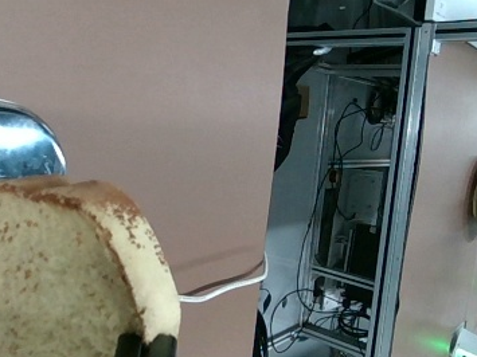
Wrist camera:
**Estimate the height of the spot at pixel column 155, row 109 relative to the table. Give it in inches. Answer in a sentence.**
It's 0.0 inches up.

